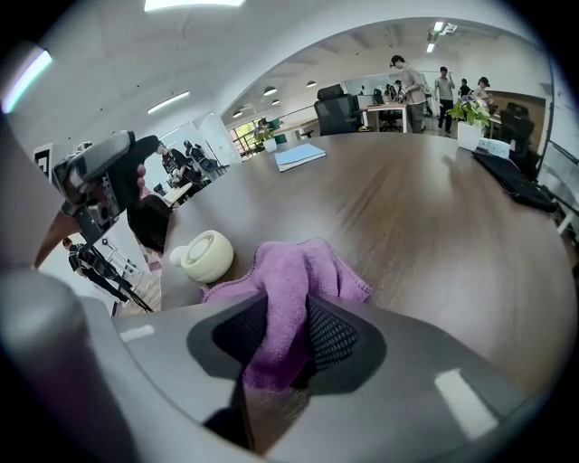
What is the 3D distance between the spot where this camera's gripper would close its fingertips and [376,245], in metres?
0.104

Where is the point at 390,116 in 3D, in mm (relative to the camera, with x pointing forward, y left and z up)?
(2389, -2505, 2725)

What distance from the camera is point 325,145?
464 mm

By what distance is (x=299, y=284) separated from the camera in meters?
0.097

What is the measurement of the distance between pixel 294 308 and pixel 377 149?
407 mm

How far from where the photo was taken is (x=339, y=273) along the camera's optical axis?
11.2cm

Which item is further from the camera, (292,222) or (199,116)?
(199,116)

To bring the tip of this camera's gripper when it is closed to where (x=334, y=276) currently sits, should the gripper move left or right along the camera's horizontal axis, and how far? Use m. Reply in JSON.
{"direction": "right", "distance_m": 0.044}

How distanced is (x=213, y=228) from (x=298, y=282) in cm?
26.3

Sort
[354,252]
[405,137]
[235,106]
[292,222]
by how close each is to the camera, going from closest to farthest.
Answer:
[354,252]
[292,222]
[405,137]
[235,106]

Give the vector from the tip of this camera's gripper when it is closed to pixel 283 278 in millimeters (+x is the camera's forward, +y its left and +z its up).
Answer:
(-9, -2, 14)

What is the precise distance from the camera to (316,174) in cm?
30.0

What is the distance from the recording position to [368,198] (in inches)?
7.20

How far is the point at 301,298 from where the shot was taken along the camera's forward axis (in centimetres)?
9.4

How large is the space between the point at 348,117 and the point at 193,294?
1977 mm

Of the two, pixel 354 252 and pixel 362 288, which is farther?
pixel 354 252

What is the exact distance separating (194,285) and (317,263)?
18.7 centimetres

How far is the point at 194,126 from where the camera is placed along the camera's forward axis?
11.676 ft

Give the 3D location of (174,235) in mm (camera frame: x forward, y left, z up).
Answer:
(358, 369, -33)

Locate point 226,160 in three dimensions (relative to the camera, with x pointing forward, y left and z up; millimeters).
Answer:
(5073, 2634, 2691)

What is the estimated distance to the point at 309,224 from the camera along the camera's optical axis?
18.7 cm

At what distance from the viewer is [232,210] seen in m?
0.312

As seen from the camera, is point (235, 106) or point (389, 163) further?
point (235, 106)

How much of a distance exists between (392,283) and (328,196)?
0.159 meters

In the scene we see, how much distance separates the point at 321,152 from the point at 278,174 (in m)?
0.146

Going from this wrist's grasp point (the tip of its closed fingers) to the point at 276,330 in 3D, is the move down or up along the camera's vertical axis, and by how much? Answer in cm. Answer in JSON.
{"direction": "down", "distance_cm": 2.3}

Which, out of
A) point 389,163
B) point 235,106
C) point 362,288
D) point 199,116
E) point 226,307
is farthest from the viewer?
point 235,106
